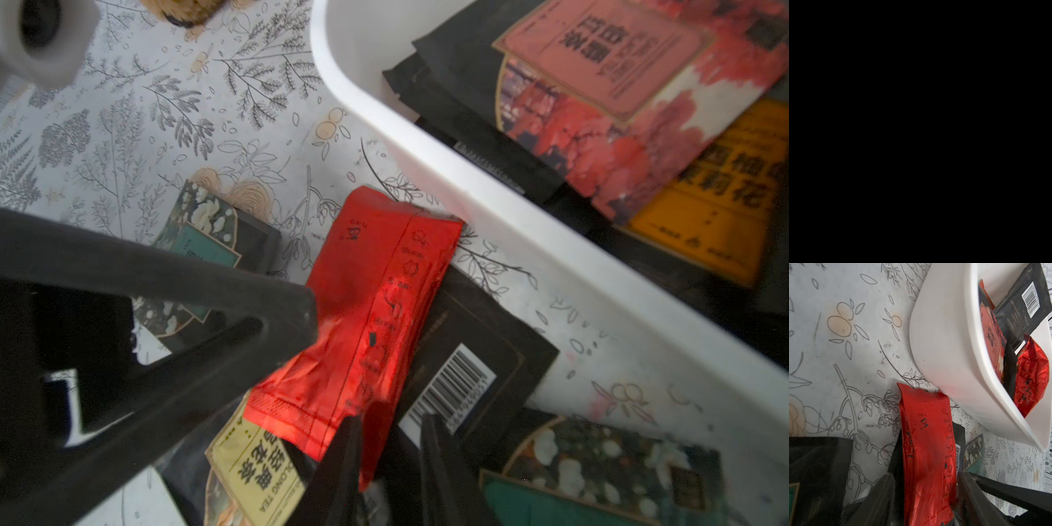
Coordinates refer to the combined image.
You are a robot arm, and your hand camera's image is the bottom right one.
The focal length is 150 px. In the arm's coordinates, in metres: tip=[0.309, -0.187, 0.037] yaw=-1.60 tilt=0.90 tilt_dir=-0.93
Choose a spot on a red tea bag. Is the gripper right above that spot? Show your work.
Red tea bag: at (927, 440)
Where the gripper would land: (922, 478)
Error right in the image ~ 0.007 m
Error up in the image ~ 0.021 m
Image right, in the arm's axes = (cos(yaw), sin(yaw)) = (cos(-1.60), sin(-1.60)) = (-0.029, -1.000)
Image up, in the arm's axes = (-sin(yaw), cos(yaw)) = (1.000, -0.029)
Move = error right * image right + error up * image up = 0.007 * (-0.029, -1.000) + 0.021 * (1.000, -0.029) = (0.021, -0.008) m
Goal = tip + move = (0.309, -0.187) + (0.021, -0.008) = (0.330, -0.195) m
Length of the move = sqrt(0.021**2 + (-0.008)**2) = 0.022 m
Lined up (within 0.02 m)? 0.022 >= 0.02, so no
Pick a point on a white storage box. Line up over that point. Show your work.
White storage box: at (938, 342)
Where the gripper would land: (922, 478)
Error right in the image ~ 0.001 m
Error up in the image ~ 0.080 m
Image right, in the arm's axes = (cos(yaw), sin(yaw)) = (cos(-1.60), sin(-1.60)) = (-0.029, -1.000)
Image up, in the arm's axes = (-sin(yaw), cos(yaw)) = (1.000, -0.029)
Move = error right * image right + error up * image up = 0.001 * (-0.029, -1.000) + 0.080 * (1.000, -0.029) = (0.080, -0.003) m
Goal = tip + move = (0.309, -0.187) + (0.080, -0.003) = (0.389, -0.190) m
Length of the move = sqrt(0.080**2 + (-0.003)**2) = 0.080 m
Lined up before the move (within 0.02 m)? 0.080 >= 0.02, so no
